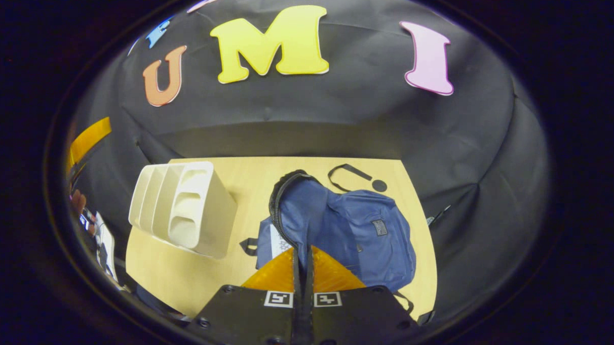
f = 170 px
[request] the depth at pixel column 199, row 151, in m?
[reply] around 0.700 metres
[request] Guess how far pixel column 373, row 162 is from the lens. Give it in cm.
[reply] around 64.5 centimetres
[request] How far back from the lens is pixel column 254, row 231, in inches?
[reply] around 16.8 inches
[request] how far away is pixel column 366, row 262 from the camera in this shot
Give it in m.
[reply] around 0.307 metres
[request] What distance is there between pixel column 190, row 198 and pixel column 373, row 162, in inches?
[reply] around 25.6 inches
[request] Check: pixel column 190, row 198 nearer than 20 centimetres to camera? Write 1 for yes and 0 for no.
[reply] 0
